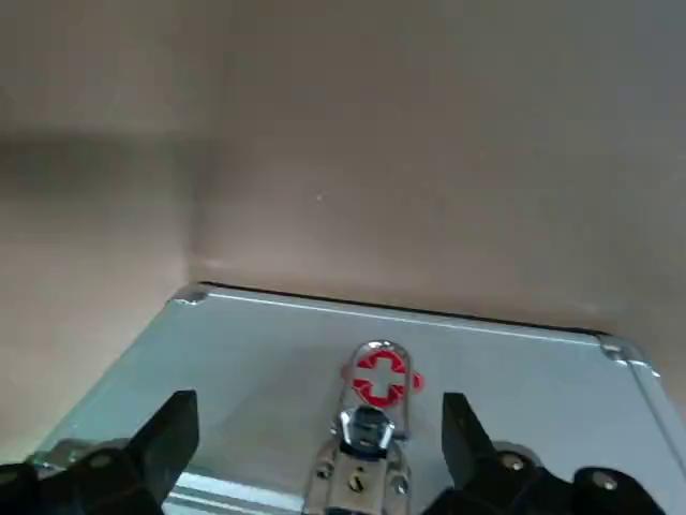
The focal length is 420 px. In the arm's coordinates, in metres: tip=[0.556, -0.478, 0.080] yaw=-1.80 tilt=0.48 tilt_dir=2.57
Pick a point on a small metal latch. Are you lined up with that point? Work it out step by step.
Small metal latch: pixel (360, 476)
Going straight down, the gripper lands at: (357, 276)
Error right in the image ≈ 0.019 m
Error up in the image ≈ -0.002 m
Image right, in the arm's axes = (cos(yaw), sin(yaw)) = (cos(-1.80), sin(-1.80)) = (-0.227, -0.974)
Image up, in the arm's axes = (-sin(yaw), cos(yaw)) = (0.974, -0.227)
Move = error right * image right + error up * image up = 0.019 * (-0.227, -0.974) + (-0.002) * (0.974, -0.227) = (-0.006, -0.018) m
Goal = tip + move = (0.556, -0.478) + (-0.006, -0.018) = (0.550, -0.496) m
Distance to move = sqrt((-0.006)^2 + (-0.018)^2) = 0.019 m
Lined up (within 0.02 m)? 0.019 < 0.02, so yes
